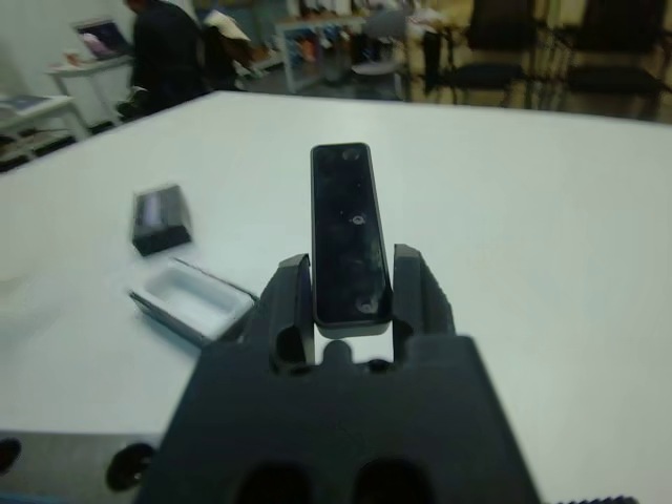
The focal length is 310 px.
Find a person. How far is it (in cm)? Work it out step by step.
Location: (162, 47)
Edge pixels: (133, 58), (200, 53)
Size in pixels = √((200 - 133)² + (58 - 53)²) = 67 px
True size ≈ 39.8 cm
Depth = focal length · true size / size in pixels = 310 · 39.8 / 67 = 184.1 cm
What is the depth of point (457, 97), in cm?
233.4
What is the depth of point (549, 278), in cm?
24.1
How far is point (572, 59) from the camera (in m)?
1.827
